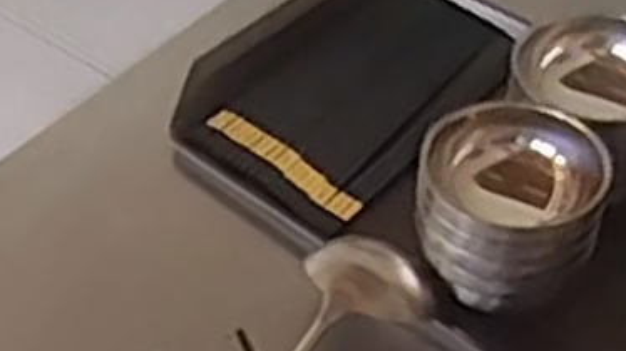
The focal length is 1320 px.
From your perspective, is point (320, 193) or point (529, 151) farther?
point (320, 193)

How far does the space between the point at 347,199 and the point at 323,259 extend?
0.090 m

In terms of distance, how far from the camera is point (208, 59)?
1053 millimetres

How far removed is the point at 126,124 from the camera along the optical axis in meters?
1.043

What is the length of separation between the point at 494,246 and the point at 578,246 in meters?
0.057

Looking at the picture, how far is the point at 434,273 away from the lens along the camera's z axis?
872 millimetres

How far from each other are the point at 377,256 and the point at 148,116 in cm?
25.8

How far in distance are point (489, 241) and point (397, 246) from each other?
0.099 metres

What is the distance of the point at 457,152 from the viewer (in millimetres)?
862

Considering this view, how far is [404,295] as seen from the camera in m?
0.866

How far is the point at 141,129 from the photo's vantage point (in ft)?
3.429

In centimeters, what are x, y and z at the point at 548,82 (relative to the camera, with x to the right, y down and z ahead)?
(16.2, -6.4, 92.9)

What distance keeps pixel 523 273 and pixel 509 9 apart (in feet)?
1.098

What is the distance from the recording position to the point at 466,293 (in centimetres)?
86.5

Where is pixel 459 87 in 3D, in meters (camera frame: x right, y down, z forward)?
(0.123, -0.075, 1.131)

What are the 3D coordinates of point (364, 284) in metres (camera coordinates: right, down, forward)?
(0.033, 0.071, 0.860)

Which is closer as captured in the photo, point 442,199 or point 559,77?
point 442,199

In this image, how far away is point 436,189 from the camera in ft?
2.746

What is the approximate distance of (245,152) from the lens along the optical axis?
1.003 metres

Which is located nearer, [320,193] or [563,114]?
[563,114]

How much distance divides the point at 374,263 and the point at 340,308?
52 mm
